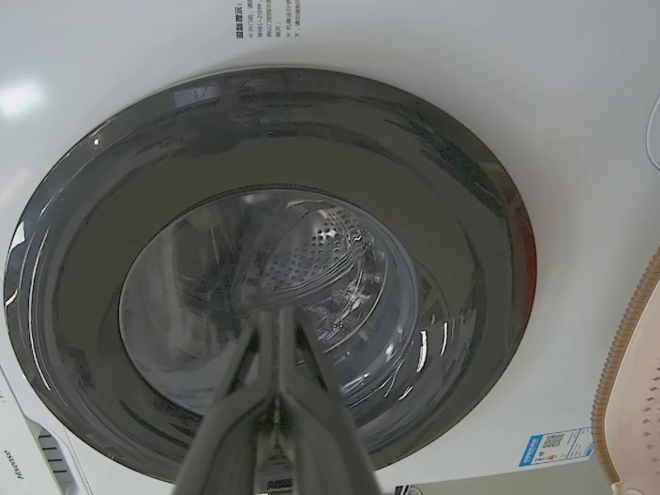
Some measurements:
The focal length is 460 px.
How far into the scene is point (497, 188), counting from the camera? Answer in cm. Roughly is fine.
38
At what distance from the camera does point (634, 395) appear? Answer in cm. Roughly is fine.
47
Estimate how far point (270, 236) lies from point (122, 226) in the physical scene. Answer in cm. Roughly is fine.
15
Judge whether point (270, 236) lies more than 28 centimetres away from the camera.
Yes
closest to cam between point (584, 297) and point (122, 226)?
point (122, 226)
Find out if point (455, 308) is farther than 60 centimetres from the camera
No
Estimate how far from the lens point (123, 341) is. Answer in cm. Roughly is fine.
43
